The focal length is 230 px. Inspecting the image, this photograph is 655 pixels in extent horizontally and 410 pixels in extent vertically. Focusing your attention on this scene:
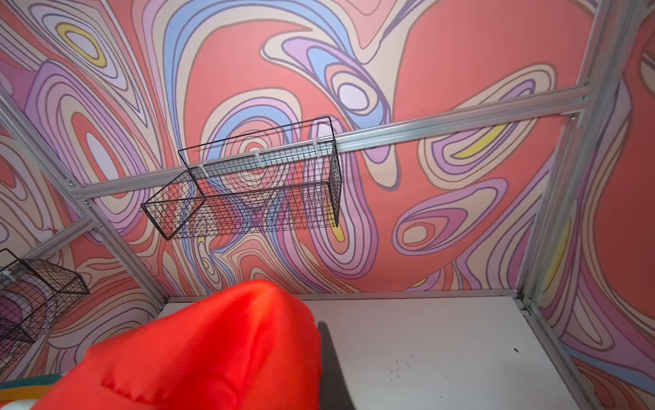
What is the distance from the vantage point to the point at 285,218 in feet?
2.10

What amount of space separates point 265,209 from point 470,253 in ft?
1.82

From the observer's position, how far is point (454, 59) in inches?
16.36

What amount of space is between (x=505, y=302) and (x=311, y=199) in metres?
0.56

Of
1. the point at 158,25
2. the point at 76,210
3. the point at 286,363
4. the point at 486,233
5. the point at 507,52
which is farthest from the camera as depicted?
the point at 76,210

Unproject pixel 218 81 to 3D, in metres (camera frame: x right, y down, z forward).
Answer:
(-0.218, -0.250, 0.500)

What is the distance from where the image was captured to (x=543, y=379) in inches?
17.91

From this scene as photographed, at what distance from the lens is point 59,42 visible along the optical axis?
50.6cm

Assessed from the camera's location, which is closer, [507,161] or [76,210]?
[507,161]

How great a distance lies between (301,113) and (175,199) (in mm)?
428

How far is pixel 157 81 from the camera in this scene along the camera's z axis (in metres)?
0.52

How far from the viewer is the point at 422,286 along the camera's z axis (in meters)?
0.67

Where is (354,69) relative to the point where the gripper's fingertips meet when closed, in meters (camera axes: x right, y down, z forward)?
(0.071, -0.297, 0.354)

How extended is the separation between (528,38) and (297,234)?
604 millimetres

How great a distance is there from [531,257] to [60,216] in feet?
4.15

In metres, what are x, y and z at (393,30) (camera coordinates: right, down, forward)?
(0.134, -0.289, 0.409)

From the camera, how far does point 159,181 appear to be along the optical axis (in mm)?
629

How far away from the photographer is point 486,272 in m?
0.62

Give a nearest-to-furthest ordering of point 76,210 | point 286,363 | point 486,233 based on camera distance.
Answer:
1. point 286,363
2. point 486,233
3. point 76,210

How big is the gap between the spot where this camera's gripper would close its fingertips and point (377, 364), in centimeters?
55.3

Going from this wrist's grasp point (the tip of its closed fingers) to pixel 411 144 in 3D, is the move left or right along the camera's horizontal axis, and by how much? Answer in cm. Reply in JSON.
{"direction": "right", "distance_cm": 19.9}

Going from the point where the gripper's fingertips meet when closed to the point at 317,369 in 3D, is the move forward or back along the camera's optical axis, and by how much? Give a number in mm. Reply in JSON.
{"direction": "back", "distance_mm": 25}

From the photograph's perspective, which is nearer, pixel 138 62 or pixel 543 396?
pixel 543 396

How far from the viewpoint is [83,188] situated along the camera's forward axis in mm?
683

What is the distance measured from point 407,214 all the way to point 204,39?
0.57m

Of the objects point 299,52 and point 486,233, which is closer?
point 299,52

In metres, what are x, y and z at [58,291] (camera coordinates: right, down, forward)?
(-0.712, 0.221, 0.627)
